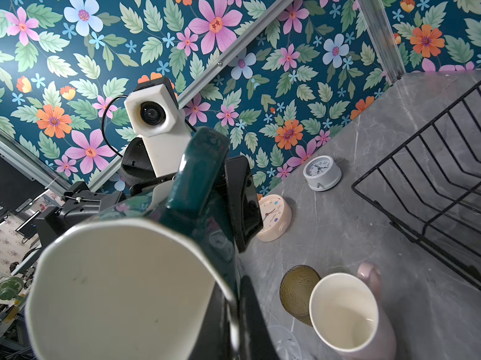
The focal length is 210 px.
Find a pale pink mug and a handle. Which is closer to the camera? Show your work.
Pale pink mug: pixel (340, 307), depth ≈ 29.4 cm
Handle: pixel (204, 164), depth ≈ 9.4 cm
Compare the depths: 9.4 < 29.4
Closer to the camera: handle
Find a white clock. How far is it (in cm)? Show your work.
Pixel: (321, 171)
Endpoints: (314, 158), (330, 188)
Size in pixels = √((330 − 314)² + (188 − 158)²) = 34 px
True size ≈ 8.9 cm
Distance = focal length × true size ÷ size in pixels = 210 × 8.9 ÷ 34 = 55.0 cm
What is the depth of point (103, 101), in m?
0.602
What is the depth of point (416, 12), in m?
0.531
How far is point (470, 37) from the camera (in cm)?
46.8
